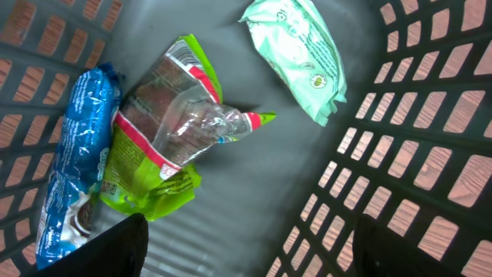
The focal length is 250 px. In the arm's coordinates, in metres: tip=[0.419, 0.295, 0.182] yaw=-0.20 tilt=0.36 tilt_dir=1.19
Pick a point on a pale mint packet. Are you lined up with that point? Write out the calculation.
Pale mint packet: at (294, 45)
Spot straight below the gripper: (235, 157)
Error right in the picture: about 0.049 m
Error up in the picture: about 0.102 m
Picture right, in the arm's axes = (cos(yaw), sin(yaw)) = (cos(-0.20), sin(-0.20)) = (0.980, -0.199)
Picture up, in the arm's axes = (-sin(yaw), cos(yaw)) = (0.199, 0.980)
Move = error right * picture right + error up * picture up = 0.049 * (0.980, -0.199) + 0.102 * (0.199, 0.980) = (0.068, 0.090) m
Goal = tip + move = (0.419, 0.295) + (0.068, 0.090) = (0.487, 0.385) m
Distance to move = sqrt(0.068^2 + 0.090^2) = 0.113 m
Lined up (within 0.02 m)? 0.113 >= 0.02, so no
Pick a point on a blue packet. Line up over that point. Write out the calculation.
Blue packet: at (82, 148)
Spot straight below the gripper: (235, 157)
Error right in the picture: about -0.120 m
Error up in the picture: about 0.015 m
Picture right, in the arm's axes = (cos(yaw), sin(yaw)) = (cos(-0.20), sin(-0.20)) = (0.980, -0.199)
Picture up, in the arm's axes = (-sin(yaw), cos(yaw)) = (0.199, 0.980)
Move = error right * picture right + error up * picture up = -0.120 * (0.980, -0.199) + 0.015 * (0.199, 0.980) = (-0.115, 0.039) m
Goal = tip + move = (0.419, 0.295) + (-0.115, 0.039) = (0.304, 0.334) m
Distance to move = sqrt((-0.115)^2 + 0.039^2) = 0.121 m
Already lined up (within 0.02 m)? 0.121 >= 0.02, so no
